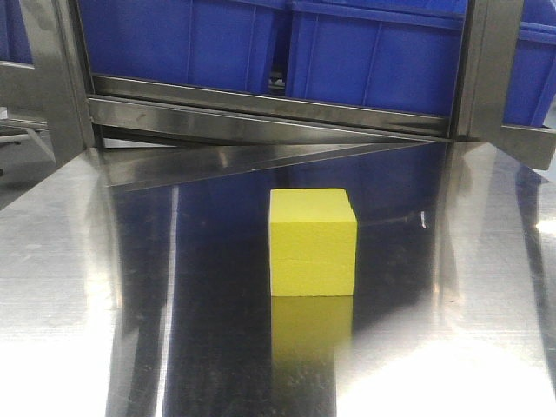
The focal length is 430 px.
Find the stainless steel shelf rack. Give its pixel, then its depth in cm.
(65, 128), 65.6 cm
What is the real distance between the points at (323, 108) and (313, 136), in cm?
6.2
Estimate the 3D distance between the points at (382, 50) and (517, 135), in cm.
26.9
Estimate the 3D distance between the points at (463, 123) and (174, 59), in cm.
48.3
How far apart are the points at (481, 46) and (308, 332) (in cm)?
51.9
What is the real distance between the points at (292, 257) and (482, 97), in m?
0.50
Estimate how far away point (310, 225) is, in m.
0.29
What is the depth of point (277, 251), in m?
0.29
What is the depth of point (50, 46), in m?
0.61
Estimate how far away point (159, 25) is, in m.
0.70
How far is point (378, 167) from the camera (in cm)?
76.4
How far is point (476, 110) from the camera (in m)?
0.65
